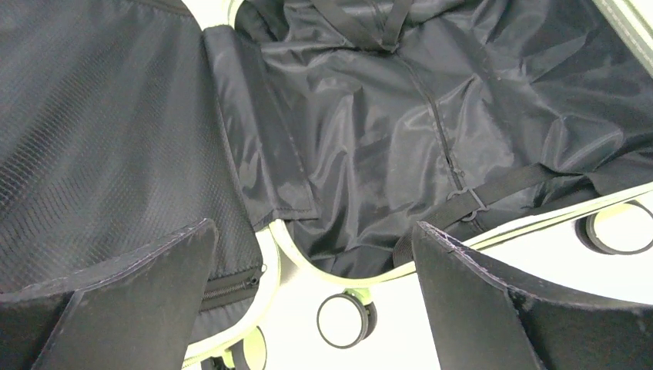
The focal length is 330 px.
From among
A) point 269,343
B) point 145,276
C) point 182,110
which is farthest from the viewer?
point 269,343

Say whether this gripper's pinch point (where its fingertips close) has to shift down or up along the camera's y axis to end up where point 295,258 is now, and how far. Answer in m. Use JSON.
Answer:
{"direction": "down", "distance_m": 0.048}

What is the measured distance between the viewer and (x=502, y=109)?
41.0 centimetres

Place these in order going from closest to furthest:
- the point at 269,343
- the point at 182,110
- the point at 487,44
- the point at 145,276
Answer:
the point at 145,276
the point at 182,110
the point at 269,343
the point at 487,44

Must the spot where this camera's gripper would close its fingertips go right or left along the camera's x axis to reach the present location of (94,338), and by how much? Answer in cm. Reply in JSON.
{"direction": "left", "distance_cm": 4.5}

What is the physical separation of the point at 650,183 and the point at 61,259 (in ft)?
1.51

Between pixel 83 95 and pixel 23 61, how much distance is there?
0.04m

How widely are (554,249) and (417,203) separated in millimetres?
159

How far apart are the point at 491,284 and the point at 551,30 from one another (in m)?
0.44

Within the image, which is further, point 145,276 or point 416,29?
point 416,29

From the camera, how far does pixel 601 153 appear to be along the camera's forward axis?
368 mm

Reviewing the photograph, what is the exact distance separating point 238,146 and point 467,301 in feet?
0.98

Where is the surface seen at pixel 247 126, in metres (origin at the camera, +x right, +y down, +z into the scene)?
(-0.081, -0.066, 0.352)

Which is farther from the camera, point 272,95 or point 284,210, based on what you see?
point 272,95

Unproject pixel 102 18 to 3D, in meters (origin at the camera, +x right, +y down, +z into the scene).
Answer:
(-0.217, -0.167, 0.322)

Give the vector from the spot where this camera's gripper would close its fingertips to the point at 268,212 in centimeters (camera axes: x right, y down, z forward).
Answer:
(-5.2, 0.6, 18.8)

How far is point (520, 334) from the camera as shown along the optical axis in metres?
0.07

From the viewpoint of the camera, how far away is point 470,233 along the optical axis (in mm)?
365

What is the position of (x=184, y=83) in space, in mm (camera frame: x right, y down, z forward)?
(-149, -112, 353)

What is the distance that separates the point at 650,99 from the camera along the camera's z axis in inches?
12.61

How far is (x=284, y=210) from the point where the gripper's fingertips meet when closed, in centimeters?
19.5

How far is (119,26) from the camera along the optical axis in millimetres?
330

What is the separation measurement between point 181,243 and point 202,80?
0.996ft

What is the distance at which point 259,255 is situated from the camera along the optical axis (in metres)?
0.34

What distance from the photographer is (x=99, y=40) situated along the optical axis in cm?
31.1

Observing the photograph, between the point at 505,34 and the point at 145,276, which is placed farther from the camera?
the point at 505,34

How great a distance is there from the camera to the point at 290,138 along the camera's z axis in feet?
1.31
